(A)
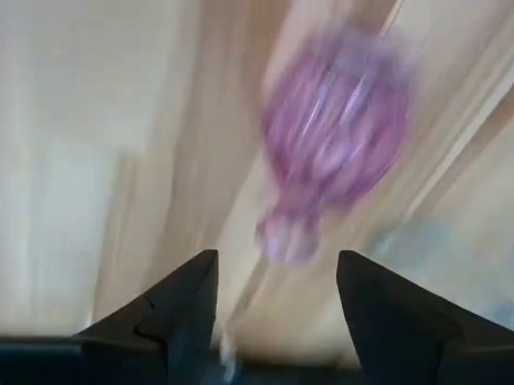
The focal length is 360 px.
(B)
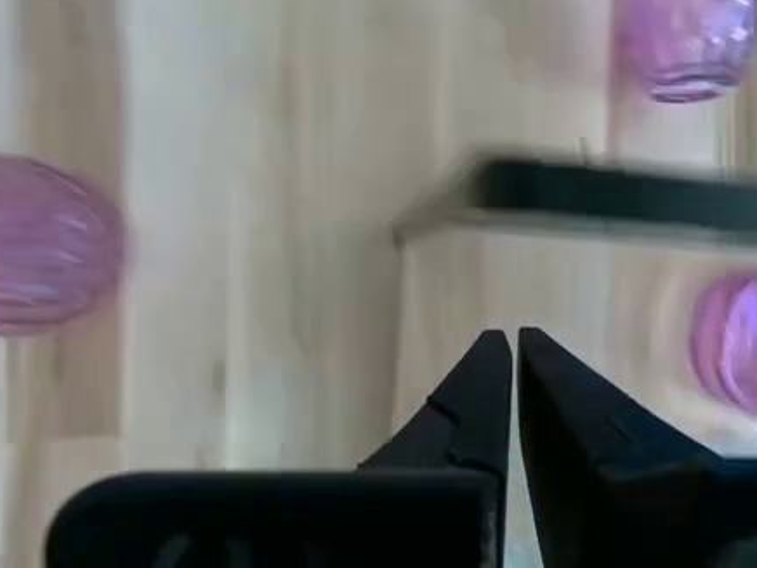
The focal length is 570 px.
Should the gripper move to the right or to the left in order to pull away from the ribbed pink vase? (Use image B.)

left

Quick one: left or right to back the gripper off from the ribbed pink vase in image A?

left

